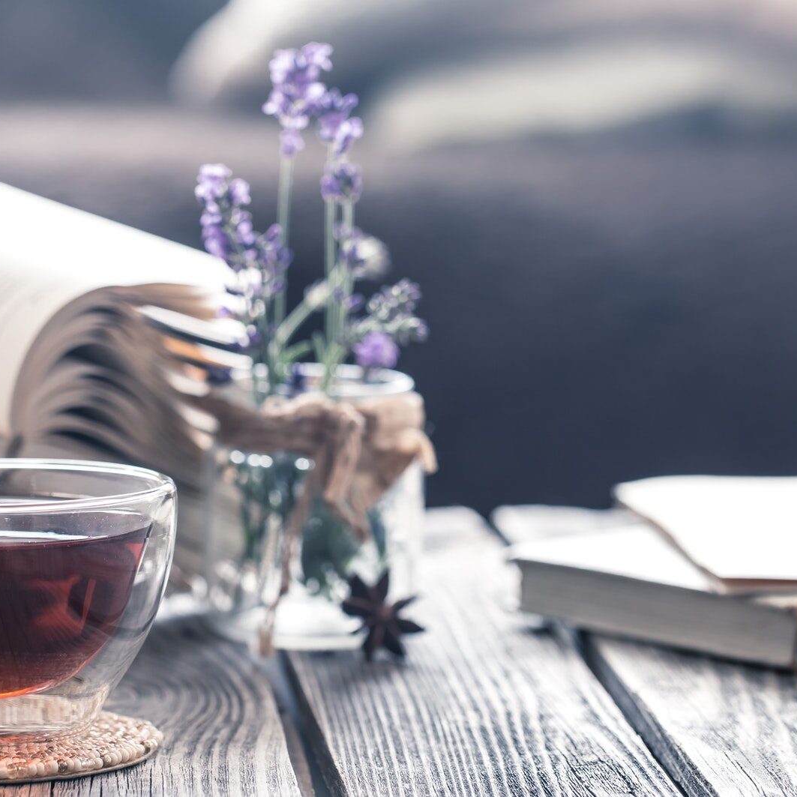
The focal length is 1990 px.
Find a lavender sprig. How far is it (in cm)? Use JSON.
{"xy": [341, 238], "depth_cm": 63.5}
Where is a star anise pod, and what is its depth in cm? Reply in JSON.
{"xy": [379, 615], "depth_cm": 61.9}
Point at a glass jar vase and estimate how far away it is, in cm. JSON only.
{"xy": [321, 540], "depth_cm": 63.8}
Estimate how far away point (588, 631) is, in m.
0.649
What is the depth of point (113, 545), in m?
0.524
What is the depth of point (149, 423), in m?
0.665
